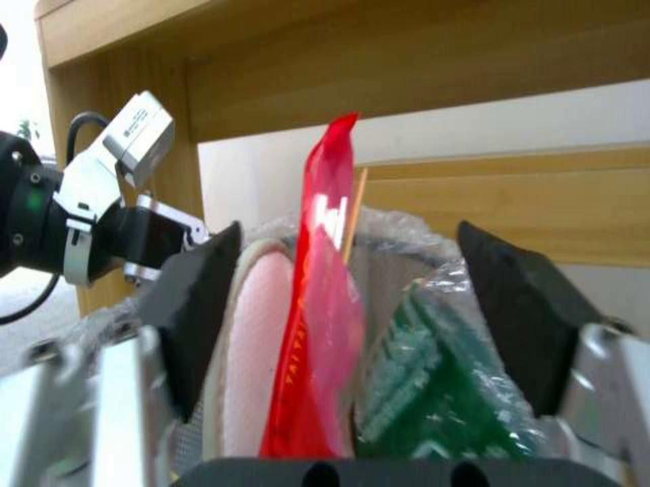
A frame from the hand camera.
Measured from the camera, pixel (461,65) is 63 centimetres away.
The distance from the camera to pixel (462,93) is 64 centimetres.
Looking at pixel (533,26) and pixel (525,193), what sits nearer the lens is pixel (525,193).
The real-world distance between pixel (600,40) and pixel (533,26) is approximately 10 centimetres.
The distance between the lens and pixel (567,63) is 55 centimetres.
